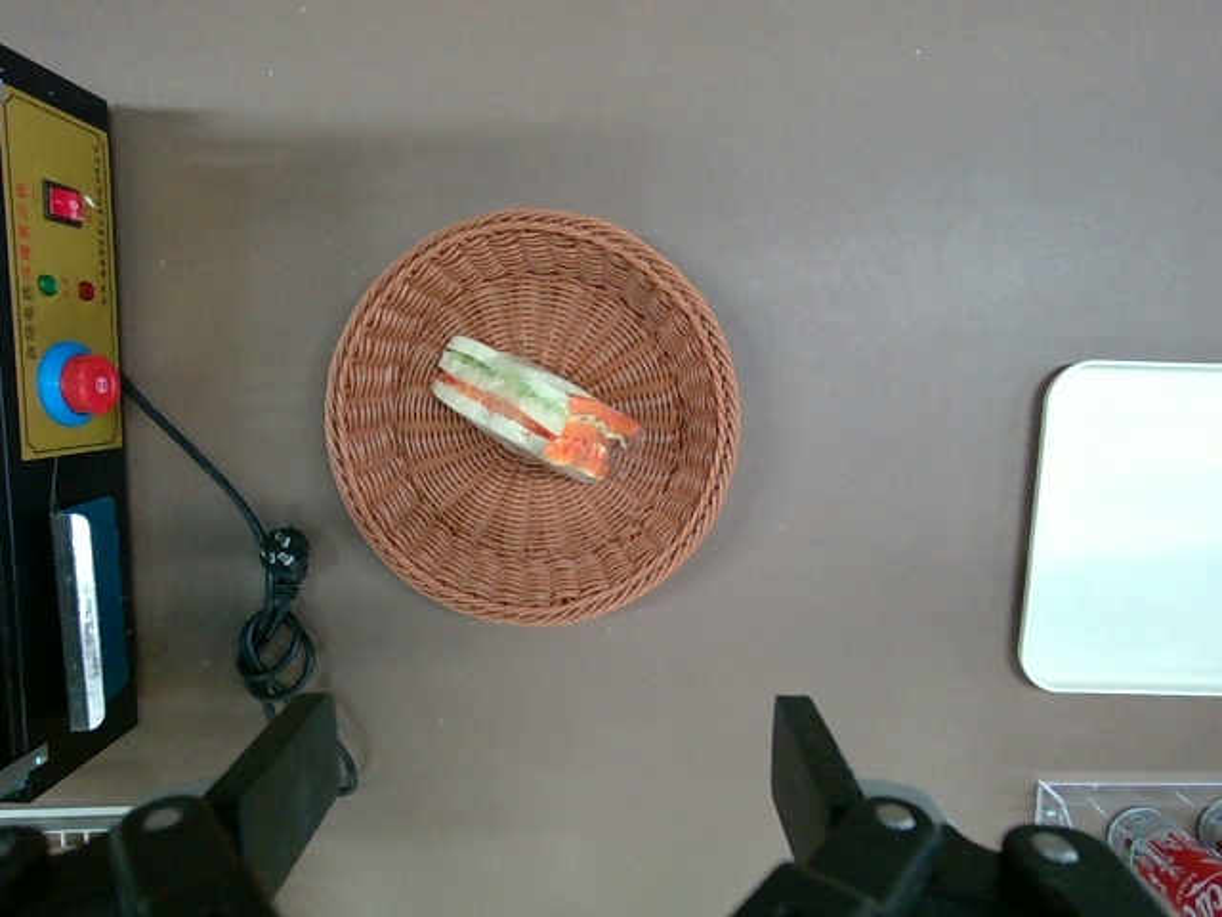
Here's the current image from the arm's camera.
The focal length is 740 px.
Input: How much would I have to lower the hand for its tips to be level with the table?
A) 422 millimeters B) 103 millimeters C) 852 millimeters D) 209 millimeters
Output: A
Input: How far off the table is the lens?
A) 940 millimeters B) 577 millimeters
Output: B
